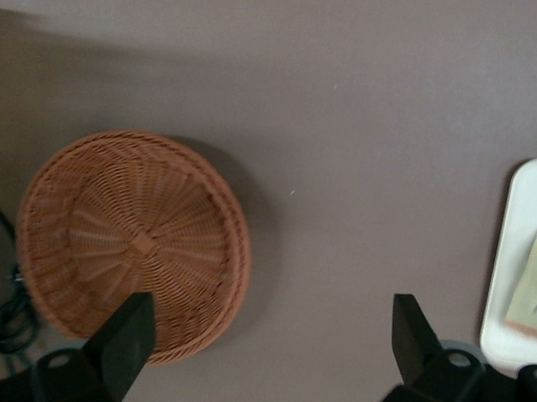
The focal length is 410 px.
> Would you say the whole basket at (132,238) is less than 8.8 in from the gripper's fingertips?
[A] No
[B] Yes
A
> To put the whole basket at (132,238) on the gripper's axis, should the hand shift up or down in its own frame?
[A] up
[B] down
B
